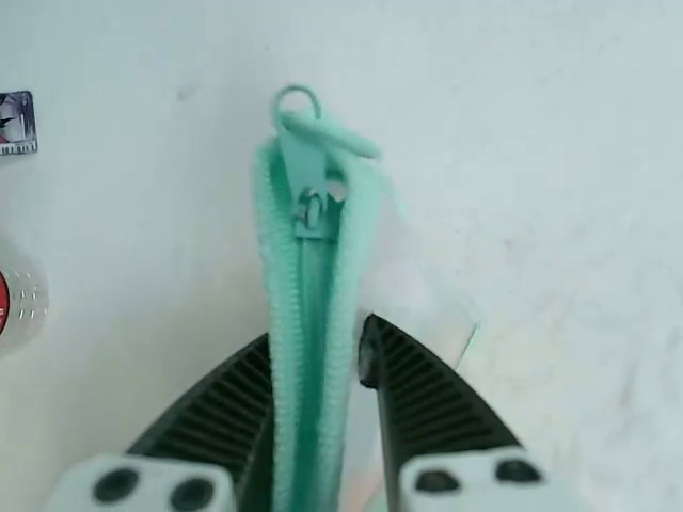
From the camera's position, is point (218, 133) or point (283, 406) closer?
point (283, 406)

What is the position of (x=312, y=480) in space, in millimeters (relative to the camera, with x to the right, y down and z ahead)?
(-10, 55, 118)

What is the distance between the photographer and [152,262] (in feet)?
1.06

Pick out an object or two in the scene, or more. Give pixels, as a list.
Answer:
- small printed card (13, 122)

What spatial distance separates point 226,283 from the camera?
1.019ft

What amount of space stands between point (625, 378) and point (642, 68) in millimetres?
168

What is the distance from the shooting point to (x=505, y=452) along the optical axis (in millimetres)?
84

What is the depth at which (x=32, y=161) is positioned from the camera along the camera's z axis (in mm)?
347

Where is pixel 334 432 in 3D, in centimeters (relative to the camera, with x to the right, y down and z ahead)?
(-0.4, 4.5, 12.2)

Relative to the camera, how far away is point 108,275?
0.33 meters

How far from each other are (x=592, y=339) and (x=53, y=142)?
1.226 feet

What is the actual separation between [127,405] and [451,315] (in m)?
0.22

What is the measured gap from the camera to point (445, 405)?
10.1 centimetres

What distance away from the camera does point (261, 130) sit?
308 millimetres

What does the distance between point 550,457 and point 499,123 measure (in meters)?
0.19

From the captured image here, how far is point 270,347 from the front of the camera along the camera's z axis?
119 mm

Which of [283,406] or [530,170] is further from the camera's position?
[530,170]
